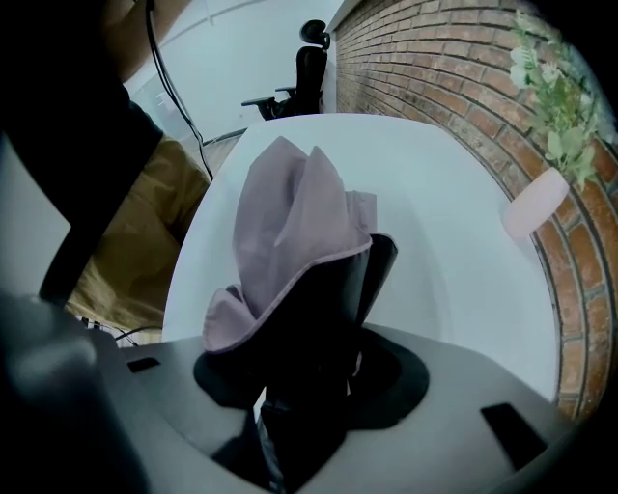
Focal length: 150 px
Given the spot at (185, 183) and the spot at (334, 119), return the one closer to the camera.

Going with the spot at (185, 183).

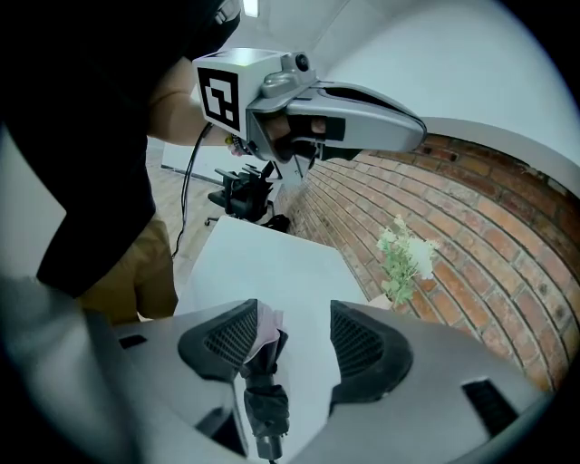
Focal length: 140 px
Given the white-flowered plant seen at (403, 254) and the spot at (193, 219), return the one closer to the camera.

Going with the white-flowered plant seen at (403, 254).

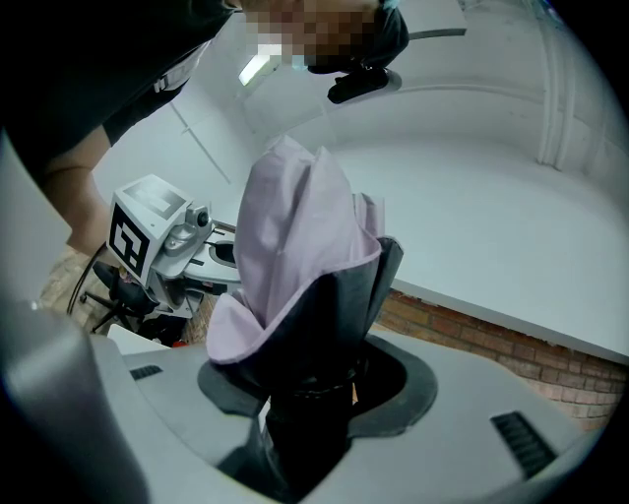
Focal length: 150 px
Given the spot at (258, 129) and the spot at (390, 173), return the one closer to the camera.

Going with the spot at (390, 173).

